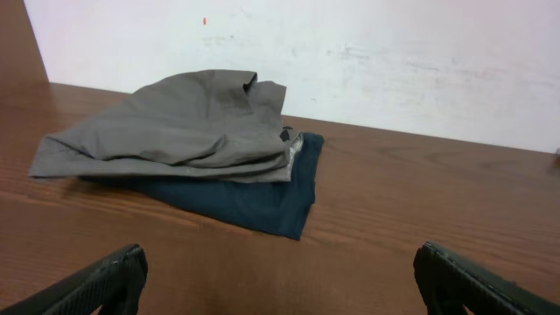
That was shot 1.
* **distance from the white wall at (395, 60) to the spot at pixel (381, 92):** 65 mm.
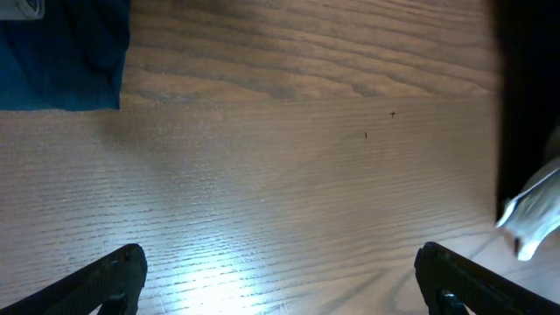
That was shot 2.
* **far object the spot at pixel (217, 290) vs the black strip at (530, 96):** The black strip at (530, 96).
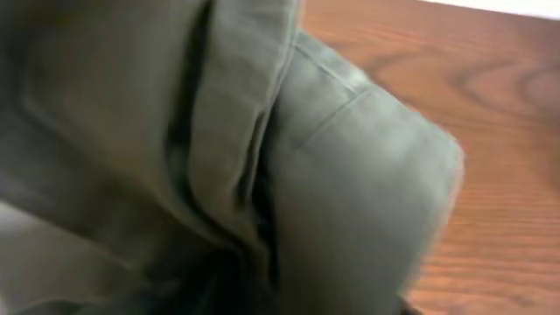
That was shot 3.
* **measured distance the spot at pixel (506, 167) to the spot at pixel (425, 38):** 178 mm.
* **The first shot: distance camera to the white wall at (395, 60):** 553 mm.
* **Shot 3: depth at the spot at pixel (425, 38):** 333 mm.
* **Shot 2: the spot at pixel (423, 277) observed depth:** 91 mm.
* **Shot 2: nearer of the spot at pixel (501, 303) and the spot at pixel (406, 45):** The spot at pixel (501, 303).
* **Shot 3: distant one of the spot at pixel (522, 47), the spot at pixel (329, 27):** The spot at pixel (522, 47).
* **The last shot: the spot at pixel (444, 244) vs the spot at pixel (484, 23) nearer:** The spot at pixel (444, 244).
